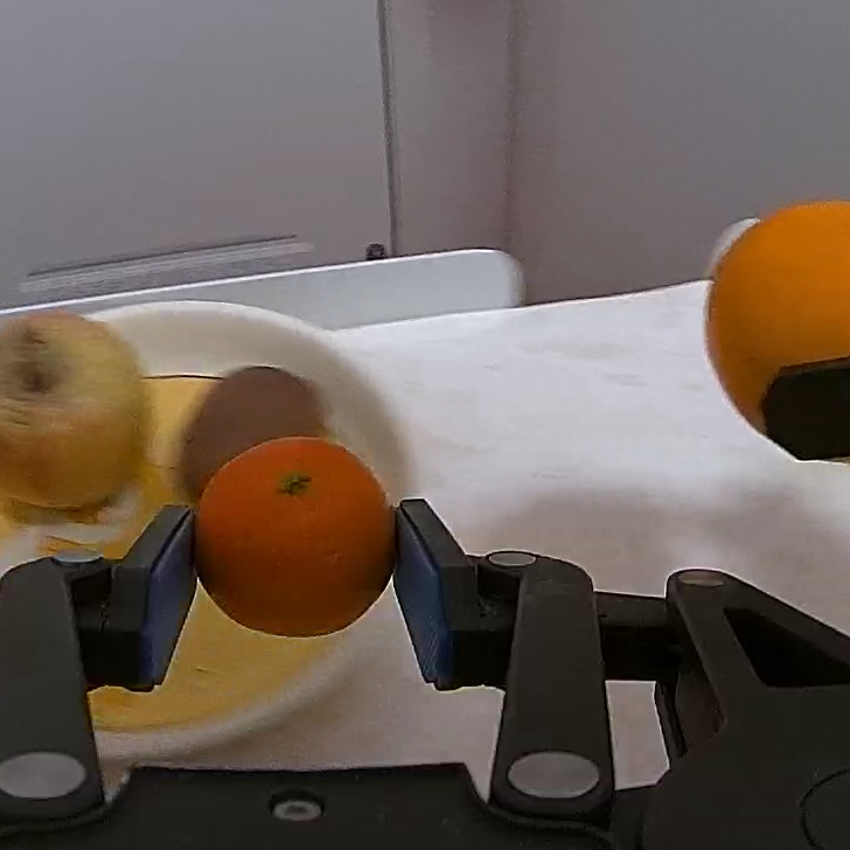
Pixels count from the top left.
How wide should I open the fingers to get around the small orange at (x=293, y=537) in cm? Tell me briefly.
Best guess: 3.1 cm.
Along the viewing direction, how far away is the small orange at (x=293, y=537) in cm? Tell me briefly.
13.1 cm from the camera.
